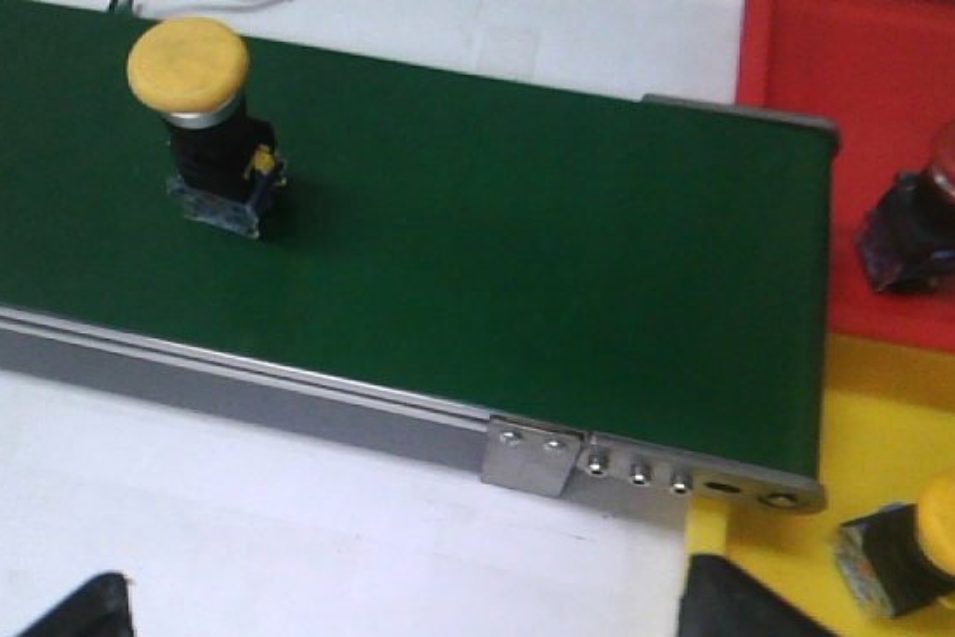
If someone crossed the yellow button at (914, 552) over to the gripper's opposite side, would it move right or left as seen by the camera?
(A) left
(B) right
(A)
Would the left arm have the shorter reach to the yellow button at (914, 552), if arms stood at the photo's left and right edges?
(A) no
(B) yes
(A)
